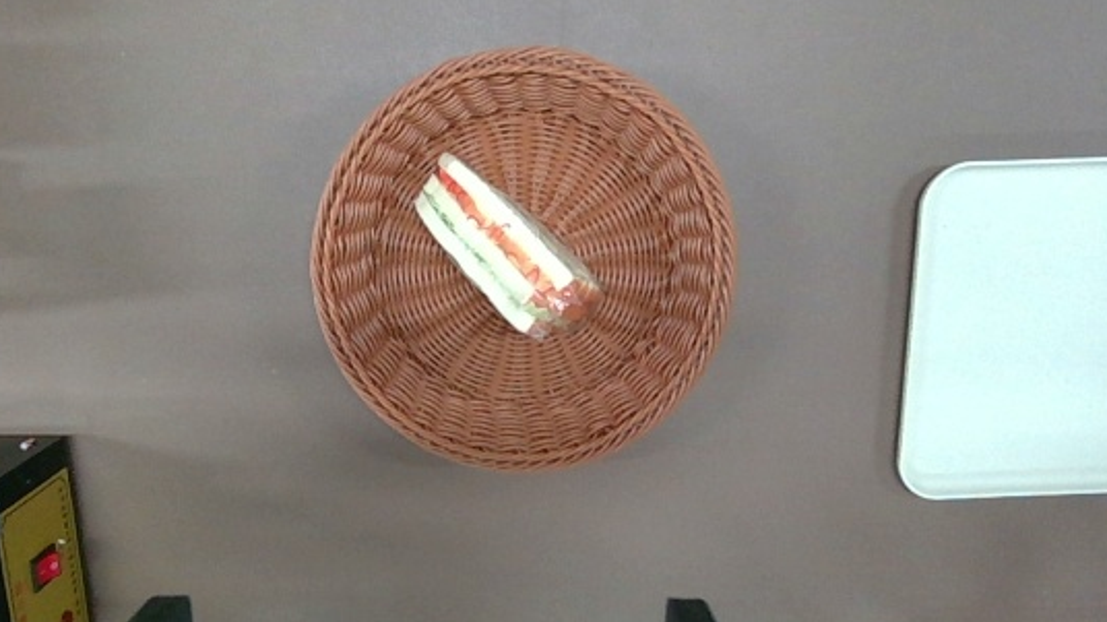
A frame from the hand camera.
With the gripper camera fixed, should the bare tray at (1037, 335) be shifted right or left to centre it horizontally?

left

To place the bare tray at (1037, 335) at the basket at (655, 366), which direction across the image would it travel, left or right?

left

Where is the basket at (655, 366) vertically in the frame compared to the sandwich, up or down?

down

